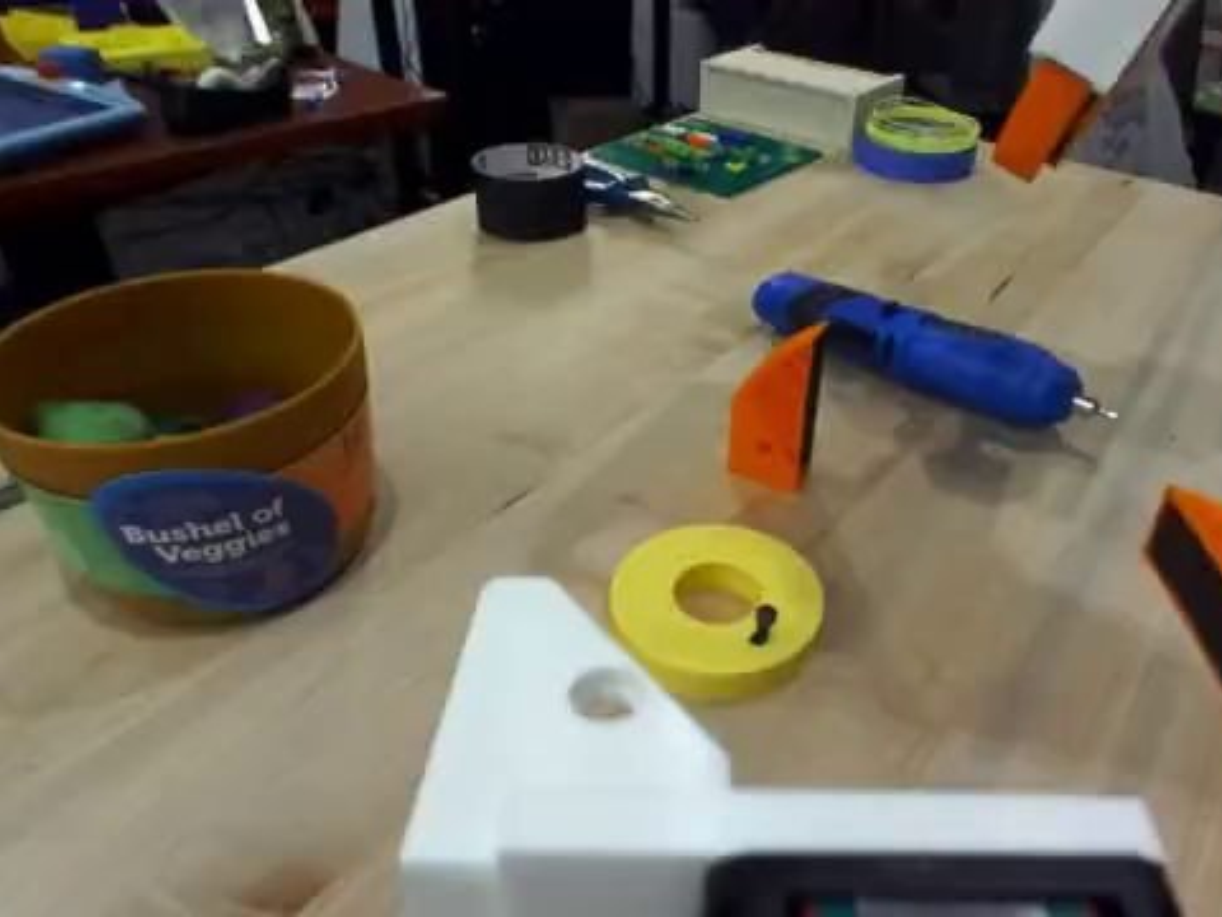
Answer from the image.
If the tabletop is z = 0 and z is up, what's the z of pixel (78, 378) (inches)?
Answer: 2.8 in
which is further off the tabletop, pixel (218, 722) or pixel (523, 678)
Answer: pixel (523, 678)
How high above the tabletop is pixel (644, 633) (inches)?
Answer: 0.7 in
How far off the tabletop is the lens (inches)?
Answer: 11.3 in
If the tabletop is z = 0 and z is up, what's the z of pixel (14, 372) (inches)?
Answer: 3.5 in
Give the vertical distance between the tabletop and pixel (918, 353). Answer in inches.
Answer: 1.2 in
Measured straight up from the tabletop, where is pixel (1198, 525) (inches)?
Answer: 6.7 in
